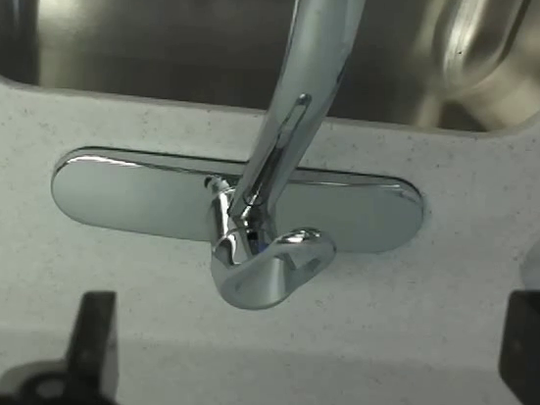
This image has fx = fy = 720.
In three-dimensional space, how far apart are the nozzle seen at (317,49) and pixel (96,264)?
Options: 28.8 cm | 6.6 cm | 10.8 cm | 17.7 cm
28.8 cm
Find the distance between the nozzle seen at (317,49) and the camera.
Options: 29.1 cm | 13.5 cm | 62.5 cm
29.1 cm
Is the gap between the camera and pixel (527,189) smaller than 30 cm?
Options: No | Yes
No
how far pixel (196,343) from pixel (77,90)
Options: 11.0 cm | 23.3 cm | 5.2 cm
23.3 cm
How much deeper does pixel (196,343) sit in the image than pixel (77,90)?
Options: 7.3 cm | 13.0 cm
13.0 cm
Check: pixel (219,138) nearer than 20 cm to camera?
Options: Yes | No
No
